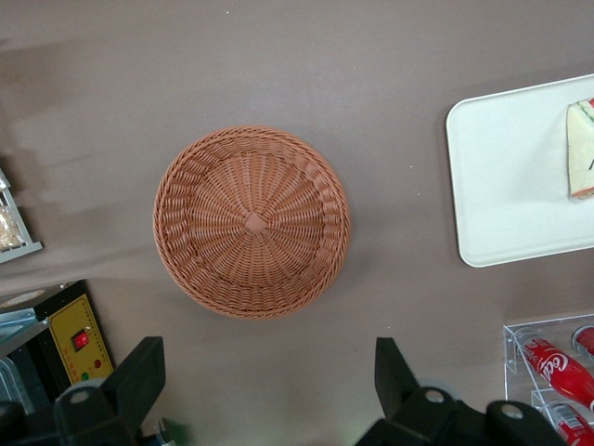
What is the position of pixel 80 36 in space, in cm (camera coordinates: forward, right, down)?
(53.5, -32.8, -28.6)

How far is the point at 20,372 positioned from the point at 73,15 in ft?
1.673

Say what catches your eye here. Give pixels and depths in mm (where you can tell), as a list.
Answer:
- yellow panel (78,339): 560 mm
- round brown wicker basket (251,224): 577 mm
- sandwich (583,148)
- cream tray (501,176): 562 mm

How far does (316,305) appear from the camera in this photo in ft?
2.023

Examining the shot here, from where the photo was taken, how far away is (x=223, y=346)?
63.7 cm

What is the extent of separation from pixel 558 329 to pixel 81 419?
73.1cm

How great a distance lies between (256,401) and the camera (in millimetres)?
660

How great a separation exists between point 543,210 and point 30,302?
804 millimetres

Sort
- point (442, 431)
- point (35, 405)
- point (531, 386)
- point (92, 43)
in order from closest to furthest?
point (442, 431) < point (35, 405) < point (92, 43) < point (531, 386)

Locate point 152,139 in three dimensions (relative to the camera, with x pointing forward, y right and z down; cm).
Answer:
(56.4, -23.1, -13.8)

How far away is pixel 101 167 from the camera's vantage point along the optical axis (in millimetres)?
575

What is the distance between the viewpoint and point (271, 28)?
527mm

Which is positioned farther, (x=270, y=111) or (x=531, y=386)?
(x=531, y=386)

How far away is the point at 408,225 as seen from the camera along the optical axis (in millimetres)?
584

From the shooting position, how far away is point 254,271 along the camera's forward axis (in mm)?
593

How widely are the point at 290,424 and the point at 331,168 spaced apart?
48.0 cm

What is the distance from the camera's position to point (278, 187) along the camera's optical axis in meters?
0.564

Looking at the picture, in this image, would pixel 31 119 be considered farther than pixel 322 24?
Yes
